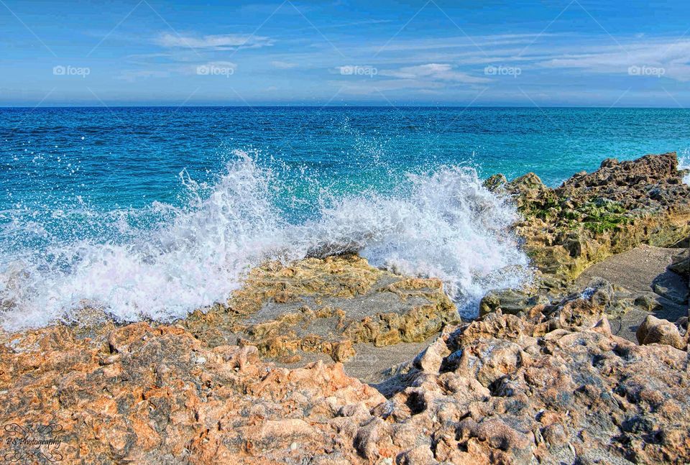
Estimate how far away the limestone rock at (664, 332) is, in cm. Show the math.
Opposite edges: (636, 332), (686, 339)
Physical span ≈ 38.8 cm
Span in the image = √((686 - 636)² + (339 - 332)²) = 50 px
Focal length ≈ 460 px
Distance = focal length · physical span / span in the image = 460 · 38.8 / 50 = 357.0 cm
